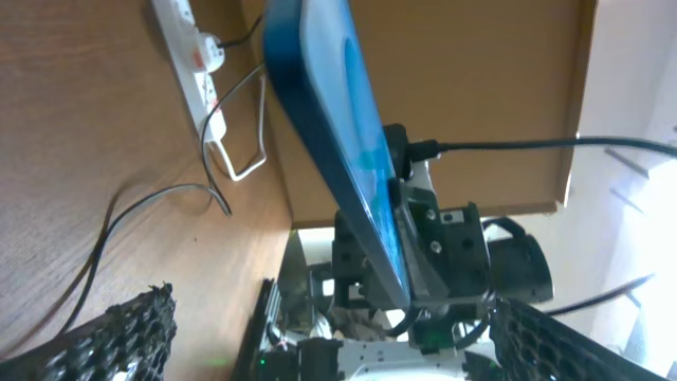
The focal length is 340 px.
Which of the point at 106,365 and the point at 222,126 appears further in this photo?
the point at 222,126

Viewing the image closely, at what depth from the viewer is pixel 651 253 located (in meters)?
2.351

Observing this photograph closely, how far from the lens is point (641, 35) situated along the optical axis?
199.2 centimetres

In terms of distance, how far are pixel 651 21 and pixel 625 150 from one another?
0.801m

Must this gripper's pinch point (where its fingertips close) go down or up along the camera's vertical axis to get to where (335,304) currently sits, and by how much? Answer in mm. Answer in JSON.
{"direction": "down", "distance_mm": 42}

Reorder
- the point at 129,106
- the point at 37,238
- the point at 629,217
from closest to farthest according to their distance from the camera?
the point at 37,238
the point at 129,106
the point at 629,217

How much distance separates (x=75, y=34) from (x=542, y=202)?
1067 millimetres

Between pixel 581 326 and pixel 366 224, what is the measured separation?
3818mm

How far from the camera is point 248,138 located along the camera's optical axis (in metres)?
0.733

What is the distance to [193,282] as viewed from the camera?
460 mm

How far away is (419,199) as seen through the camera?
197mm

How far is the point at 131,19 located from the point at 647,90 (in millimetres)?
2812

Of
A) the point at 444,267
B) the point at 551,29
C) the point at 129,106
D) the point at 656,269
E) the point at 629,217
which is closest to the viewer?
the point at 444,267

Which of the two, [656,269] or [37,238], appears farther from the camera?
[656,269]

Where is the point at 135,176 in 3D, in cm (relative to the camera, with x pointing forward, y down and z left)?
(37.3, -1.7, 22.2)

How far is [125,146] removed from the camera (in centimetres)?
36.2

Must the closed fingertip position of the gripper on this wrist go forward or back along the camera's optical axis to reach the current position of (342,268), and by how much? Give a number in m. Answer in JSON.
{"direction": "forward", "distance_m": 0.146}

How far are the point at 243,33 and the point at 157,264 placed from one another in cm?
60.1

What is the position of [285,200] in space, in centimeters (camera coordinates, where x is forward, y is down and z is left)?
(98.6, 2.6, 15.4)

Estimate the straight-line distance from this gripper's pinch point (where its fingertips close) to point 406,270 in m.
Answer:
0.098

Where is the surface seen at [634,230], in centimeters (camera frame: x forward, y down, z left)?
(251.3, 28.5, -218.8)

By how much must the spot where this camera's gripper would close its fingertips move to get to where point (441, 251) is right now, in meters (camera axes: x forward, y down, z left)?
(0.112, 0.002, -0.063)

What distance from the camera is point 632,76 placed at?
6.886 feet

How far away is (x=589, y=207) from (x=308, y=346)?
276.6 cm

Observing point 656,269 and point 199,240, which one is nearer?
point 199,240

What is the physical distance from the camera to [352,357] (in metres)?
0.532

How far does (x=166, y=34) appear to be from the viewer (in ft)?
1.500
